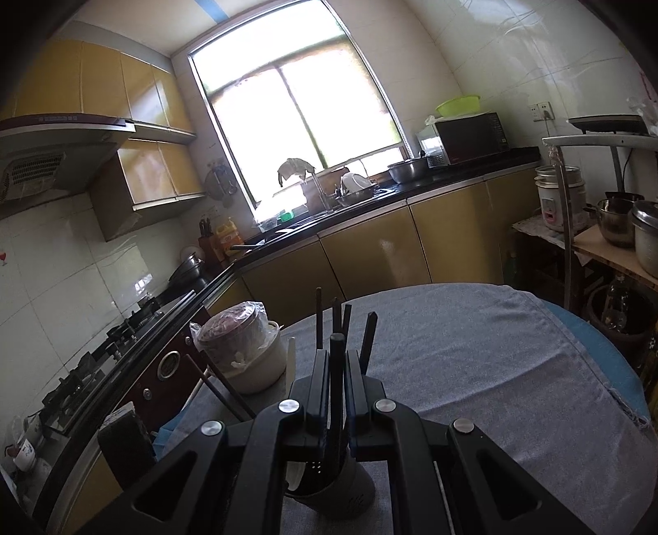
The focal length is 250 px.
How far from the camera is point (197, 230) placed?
1619 millimetres

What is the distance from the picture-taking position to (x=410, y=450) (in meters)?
0.055

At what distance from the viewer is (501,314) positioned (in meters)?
0.383

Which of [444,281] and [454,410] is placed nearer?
[454,410]

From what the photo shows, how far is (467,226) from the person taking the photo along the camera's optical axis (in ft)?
3.457

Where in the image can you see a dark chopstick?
(336, 371)

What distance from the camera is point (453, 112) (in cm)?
104.4

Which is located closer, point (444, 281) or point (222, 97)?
point (444, 281)

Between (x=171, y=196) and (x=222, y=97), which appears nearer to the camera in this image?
(x=171, y=196)

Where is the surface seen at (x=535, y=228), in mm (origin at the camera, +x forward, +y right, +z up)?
(831, 895, 275)

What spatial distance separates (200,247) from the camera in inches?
60.64

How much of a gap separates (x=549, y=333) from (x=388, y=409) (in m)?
0.389

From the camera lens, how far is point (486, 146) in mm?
1029

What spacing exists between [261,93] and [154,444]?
1.970m

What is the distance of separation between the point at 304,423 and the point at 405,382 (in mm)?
327

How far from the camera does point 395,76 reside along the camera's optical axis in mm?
1213

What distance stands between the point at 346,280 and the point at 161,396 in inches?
35.41

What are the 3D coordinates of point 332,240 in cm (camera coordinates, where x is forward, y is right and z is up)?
(110.5, -0.3, 22.2)
